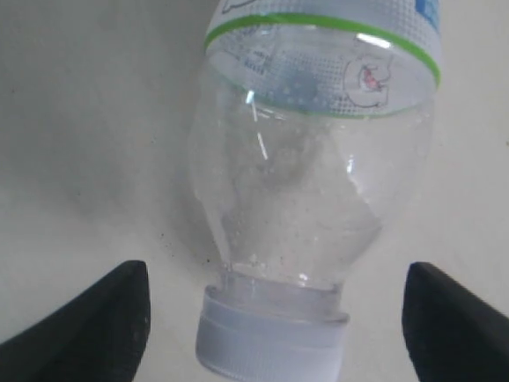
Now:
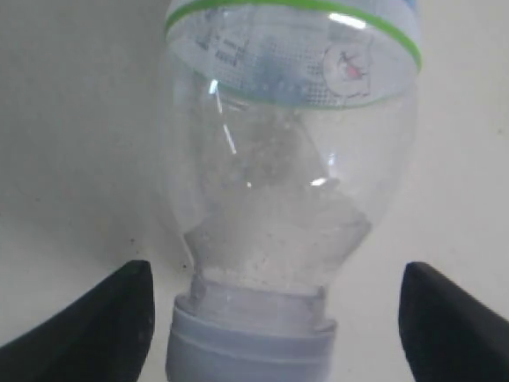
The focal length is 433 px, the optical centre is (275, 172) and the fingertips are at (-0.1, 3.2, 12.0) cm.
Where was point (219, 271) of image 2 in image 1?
[247, 264]
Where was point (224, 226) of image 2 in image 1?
[253, 225]
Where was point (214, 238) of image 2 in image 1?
[243, 234]
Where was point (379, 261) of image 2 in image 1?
[390, 263]
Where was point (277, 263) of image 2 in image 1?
[299, 259]
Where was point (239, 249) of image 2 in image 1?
[264, 246]
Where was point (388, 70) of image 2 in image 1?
[407, 84]
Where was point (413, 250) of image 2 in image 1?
[421, 252]
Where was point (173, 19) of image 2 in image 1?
[215, 35]
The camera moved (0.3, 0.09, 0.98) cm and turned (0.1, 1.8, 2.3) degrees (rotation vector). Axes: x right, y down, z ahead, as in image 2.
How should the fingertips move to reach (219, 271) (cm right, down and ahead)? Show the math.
Match in image 1: (247, 264)
Lens distortion: small
Corrected for the turn = (247, 264) rotated by (-0.1, -1.8, -2.3) degrees = (237, 266)
Parallax in x = 237 - 219 = 18 px
Pixels from centre = 237 - 275 = -38 px
Depth = (focal length * move right - pixels from centre * move ahead) / parallax = (433 * 0.3 - (-38) * 0.98) / 18 = (129.9 - (-37.24)) / 18 = 167.14 / 18 = 9.3 cm
Right of the camera = (x - centre x) * depth / focal length = (219 - 275) * 9.3 / 433 = -1.2 cm
Down from the camera = (y - centre y) * depth / focal length = (271 - 172) * 9.3 / 433 = 2.1 cm
Offset = (right, down, depth) - fingertips = (-1.2, 2.1, 9.3) - (-0.1, 3.2, 12.0) = (-1.1, -1.1, -2.7) cm
Would closing now pinch that exact spot? no
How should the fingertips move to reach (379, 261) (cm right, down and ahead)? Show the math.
Match in image 1: (390, 263)
Lens distortion: small
Corrected for the turn = (390, 263) rotated by (-0.1, -1.8, -2.3) degrees = (379, 259)
Parallax in y = 259 - 261 = -2 px, too small to triangulate
Depth ~ 16.0 cm
Right of the camera = (x - centre x) * depth / focal length = (379 - 275) * 16.0 / 433 = 3.8 cm
Down from the camera = (y - centre y) * depth / focal length = (261 - 172) * 16.0 / 433 = 3.3 cm
Offset = (right, down, depth) - fingertips = (3.8, 3.3, 16.0) - (-0.1, 3.2, 12.0) = (3.9, 0.1, 4.0) cm
Would closing now pinch that exact spot? no
